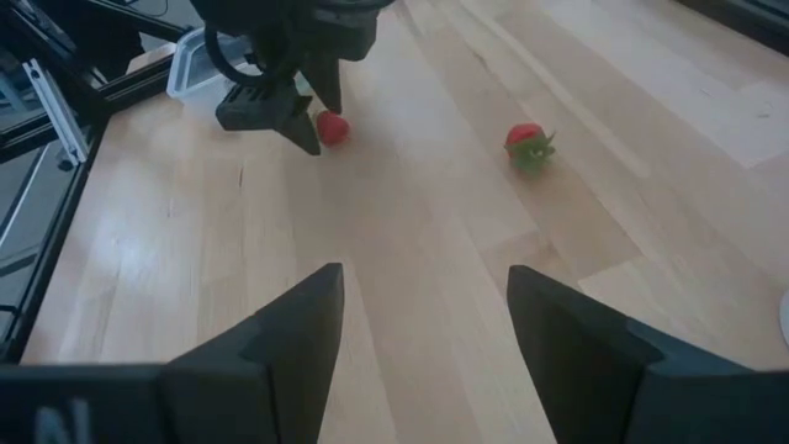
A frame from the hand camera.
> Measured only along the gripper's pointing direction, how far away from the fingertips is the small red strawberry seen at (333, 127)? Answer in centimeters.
32.9 cm
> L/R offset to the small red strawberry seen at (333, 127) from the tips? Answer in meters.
left by 0.074 m
